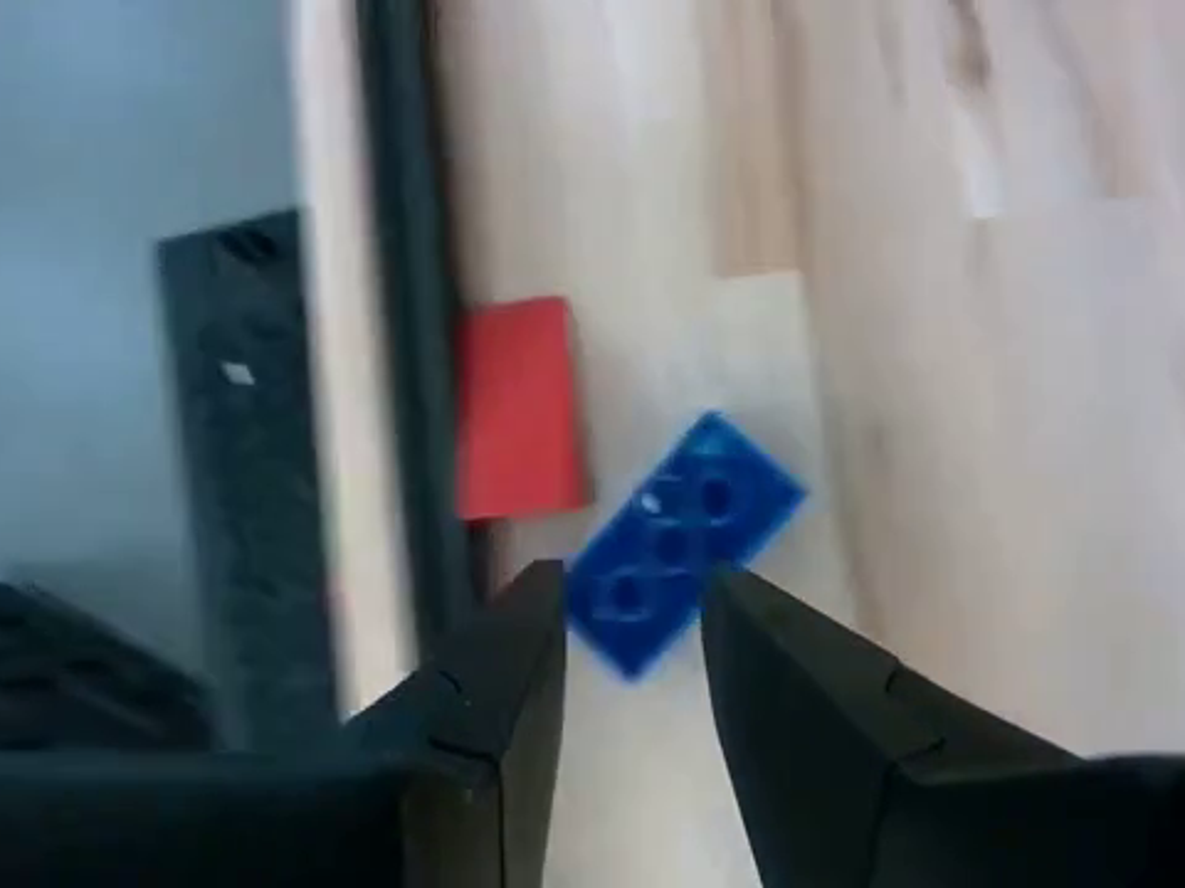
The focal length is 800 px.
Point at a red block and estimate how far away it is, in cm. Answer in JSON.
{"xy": [522, 477], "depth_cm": 20.3}
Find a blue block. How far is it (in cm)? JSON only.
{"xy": [714, 501], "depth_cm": 19.6}
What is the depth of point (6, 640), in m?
1.048
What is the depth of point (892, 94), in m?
0.214
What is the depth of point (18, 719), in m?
0.896
